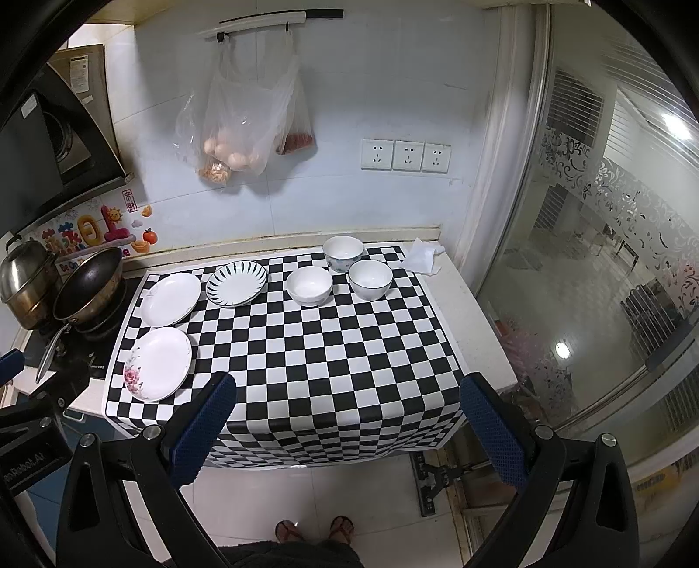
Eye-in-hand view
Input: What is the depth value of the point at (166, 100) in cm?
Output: Roughly 43 centimeters.
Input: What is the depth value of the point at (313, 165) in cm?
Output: Roughly 67 centimeters.
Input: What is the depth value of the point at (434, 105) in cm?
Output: Roughly 56 centimeters.
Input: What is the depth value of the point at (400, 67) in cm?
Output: Roughly 48 centimeters.
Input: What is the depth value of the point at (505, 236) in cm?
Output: Roughly 66 centimeters.
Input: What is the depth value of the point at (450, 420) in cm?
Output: Roughly 55 centimeters.
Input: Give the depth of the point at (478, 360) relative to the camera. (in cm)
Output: Roughly 56 centimeters.
